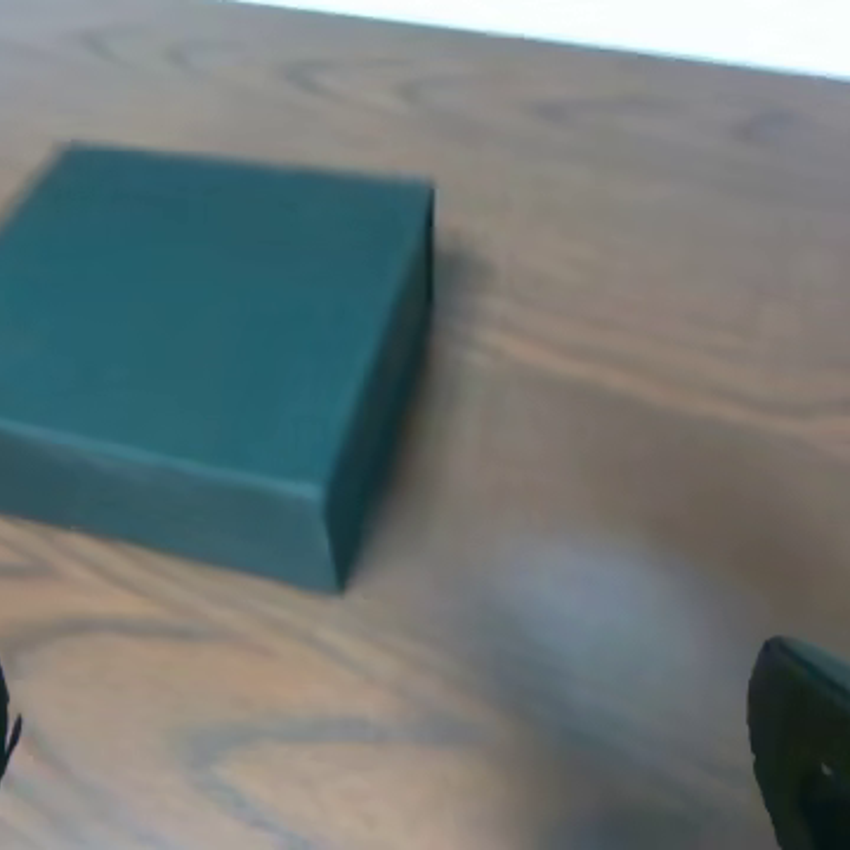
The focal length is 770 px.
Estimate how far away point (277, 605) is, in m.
0.328
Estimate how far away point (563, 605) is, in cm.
32.0
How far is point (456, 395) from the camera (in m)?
0.392
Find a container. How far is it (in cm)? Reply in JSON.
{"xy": [173, 343], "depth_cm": 31.0}
